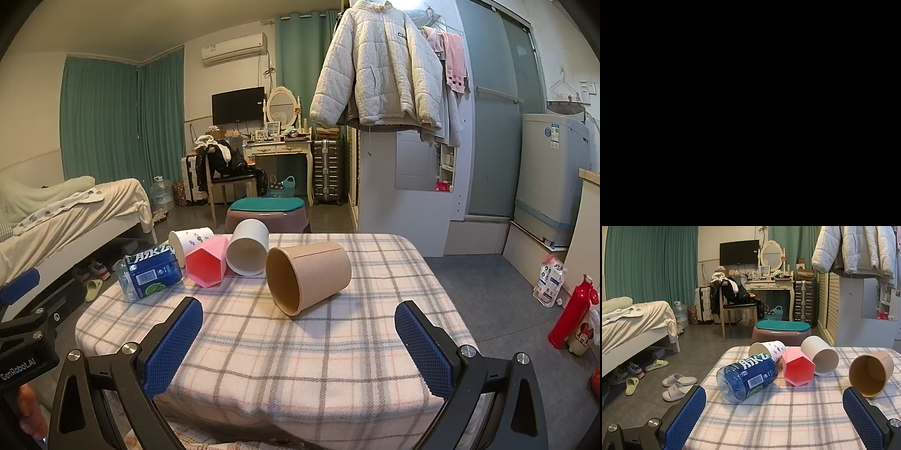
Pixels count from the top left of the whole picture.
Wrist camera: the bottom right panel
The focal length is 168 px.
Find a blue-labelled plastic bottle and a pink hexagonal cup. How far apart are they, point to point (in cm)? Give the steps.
Blue-labelled plastic bottle: at (747, 377), depth: about 28.5 cm
Pink hexagonal cup: at (798, 369), depth: about 33.7 cm
Offset in the image plane: about 9.7 cm
Depth offset = 33.7 - 28.5 = 5.2 cm
Straight-line distance = sqrt(offset in the image plane^2 + depth offset^2) = sqrt(9.7^2 + 5.2^2) = 11.0 cm
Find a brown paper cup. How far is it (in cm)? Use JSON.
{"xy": [871, 377], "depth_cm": 34.7}
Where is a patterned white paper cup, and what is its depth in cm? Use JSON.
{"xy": [768, 350], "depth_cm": 37.9}
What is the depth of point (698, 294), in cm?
261.9
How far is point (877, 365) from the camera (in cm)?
33.3
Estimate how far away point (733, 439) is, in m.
0.214
